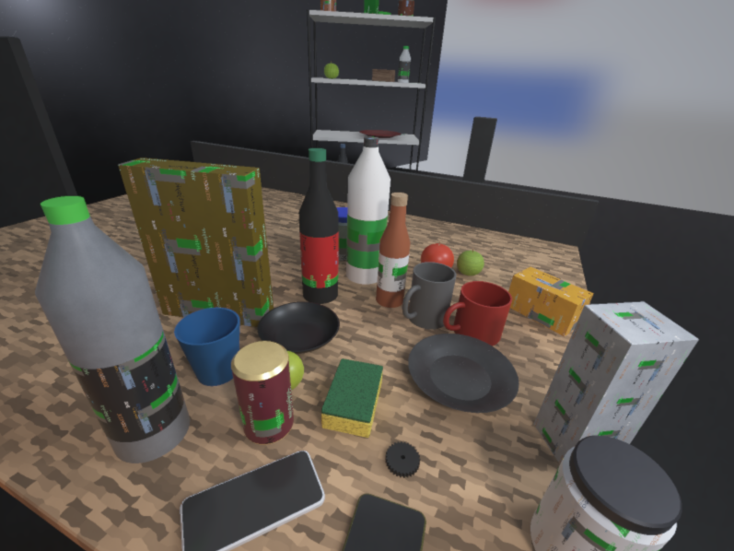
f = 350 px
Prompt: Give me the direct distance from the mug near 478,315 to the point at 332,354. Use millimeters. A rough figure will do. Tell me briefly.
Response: It comes to 261 mm.

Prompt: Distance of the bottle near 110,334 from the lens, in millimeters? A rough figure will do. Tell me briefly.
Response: Close to 338 mm.

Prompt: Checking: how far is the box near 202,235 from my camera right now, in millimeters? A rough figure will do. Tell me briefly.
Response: About 577 mm from the camera.

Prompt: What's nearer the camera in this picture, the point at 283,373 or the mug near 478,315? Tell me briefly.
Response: the point at 283,373

